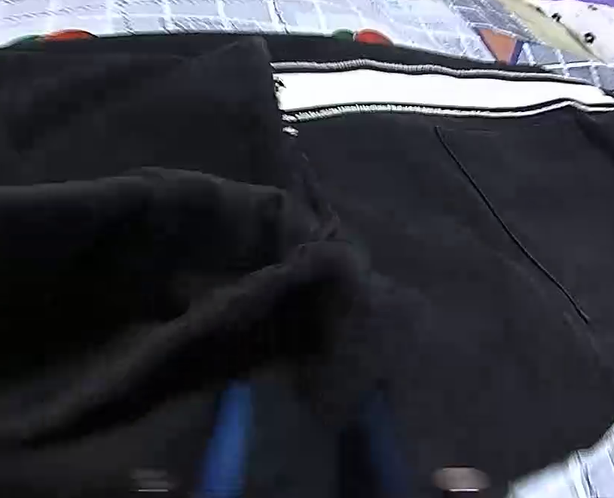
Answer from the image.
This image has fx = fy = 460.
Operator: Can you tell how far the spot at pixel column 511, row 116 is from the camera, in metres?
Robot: about 0.316 m
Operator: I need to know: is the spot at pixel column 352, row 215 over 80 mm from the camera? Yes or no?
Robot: yes
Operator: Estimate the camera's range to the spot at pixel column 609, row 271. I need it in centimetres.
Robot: about 24.6 cm
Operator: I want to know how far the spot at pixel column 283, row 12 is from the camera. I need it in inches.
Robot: about 13.4 in
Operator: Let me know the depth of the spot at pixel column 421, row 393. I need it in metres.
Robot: about 0.153 m
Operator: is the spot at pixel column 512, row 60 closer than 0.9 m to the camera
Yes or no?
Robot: yes
